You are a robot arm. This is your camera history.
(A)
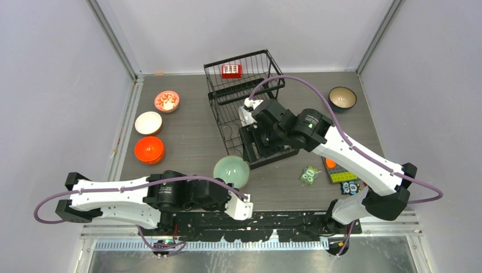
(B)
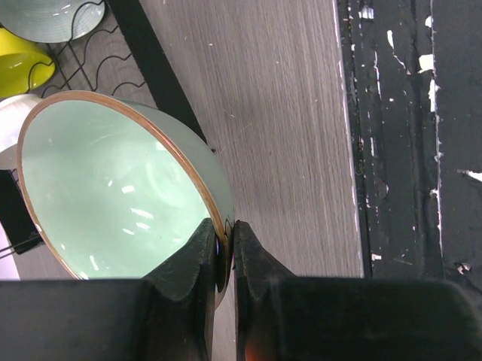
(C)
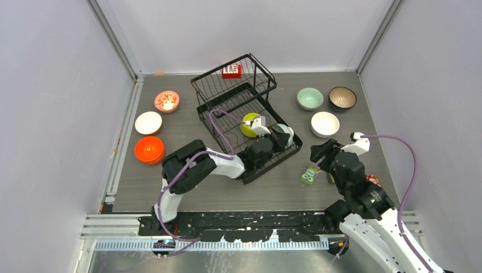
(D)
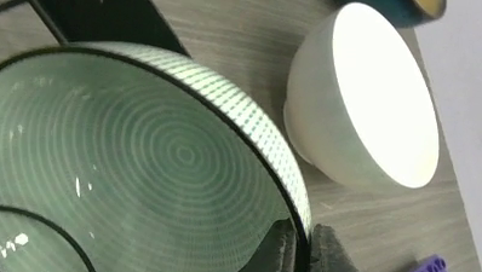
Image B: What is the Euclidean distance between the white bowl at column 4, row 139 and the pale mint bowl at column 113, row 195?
26.3 cm.
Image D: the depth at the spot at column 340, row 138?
27.7 cm.
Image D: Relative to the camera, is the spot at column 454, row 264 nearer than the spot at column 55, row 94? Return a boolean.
False
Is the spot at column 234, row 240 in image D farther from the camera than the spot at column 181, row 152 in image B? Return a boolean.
True
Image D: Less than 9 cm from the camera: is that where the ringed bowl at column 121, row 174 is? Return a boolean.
False
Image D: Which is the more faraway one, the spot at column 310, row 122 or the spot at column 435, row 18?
The spot at column 435, row 18.
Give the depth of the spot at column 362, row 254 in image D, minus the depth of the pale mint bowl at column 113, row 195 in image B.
16.3 cm.
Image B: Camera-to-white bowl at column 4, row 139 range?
35.6 cm.
